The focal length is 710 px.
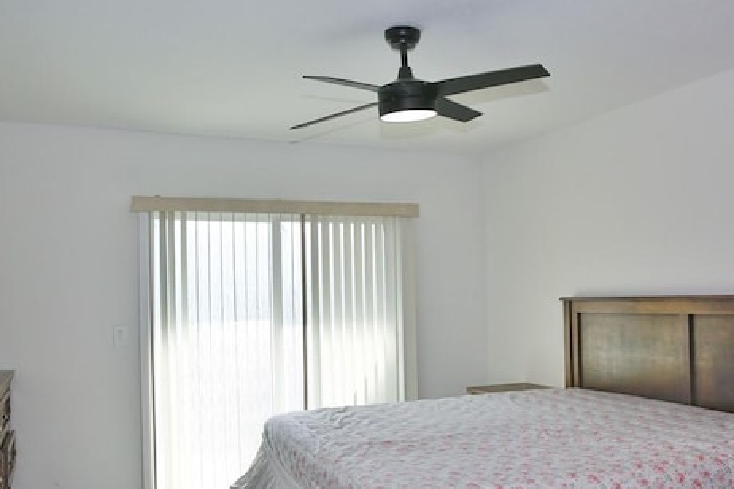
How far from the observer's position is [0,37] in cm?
297

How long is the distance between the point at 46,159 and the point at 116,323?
106 centimetres

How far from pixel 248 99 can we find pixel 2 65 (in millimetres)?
1125

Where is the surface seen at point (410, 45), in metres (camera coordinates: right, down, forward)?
(0.18, -0.79, 2.85)

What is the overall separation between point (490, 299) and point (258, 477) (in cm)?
268

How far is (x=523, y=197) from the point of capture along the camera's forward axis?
4.97 metres

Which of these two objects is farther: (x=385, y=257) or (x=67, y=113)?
(x=385, y=257)

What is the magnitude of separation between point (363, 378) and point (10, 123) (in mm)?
2689

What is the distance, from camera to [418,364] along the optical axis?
17.0ft

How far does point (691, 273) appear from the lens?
3.54 meters

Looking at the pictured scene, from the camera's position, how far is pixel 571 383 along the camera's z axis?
4285 mm

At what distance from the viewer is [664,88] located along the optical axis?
12.0ft

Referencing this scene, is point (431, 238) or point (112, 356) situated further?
point (431, 238)

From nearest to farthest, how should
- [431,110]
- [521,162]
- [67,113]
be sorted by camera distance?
1. [431,110]
2. [67,113]
3. [521,162]

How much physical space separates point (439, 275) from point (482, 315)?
485 millimetres

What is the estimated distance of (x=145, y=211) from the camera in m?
4.52

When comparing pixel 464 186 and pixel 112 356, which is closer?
pixel 112 356

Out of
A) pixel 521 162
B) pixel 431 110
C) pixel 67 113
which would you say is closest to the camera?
pixel 431 110

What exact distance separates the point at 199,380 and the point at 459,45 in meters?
2.73

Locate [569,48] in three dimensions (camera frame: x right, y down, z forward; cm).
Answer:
(88, -85, 305)

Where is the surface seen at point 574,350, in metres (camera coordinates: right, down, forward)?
(1.28, 0.65, 4.27)

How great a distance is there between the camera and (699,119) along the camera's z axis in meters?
3.52

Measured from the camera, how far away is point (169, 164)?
4.66 meters
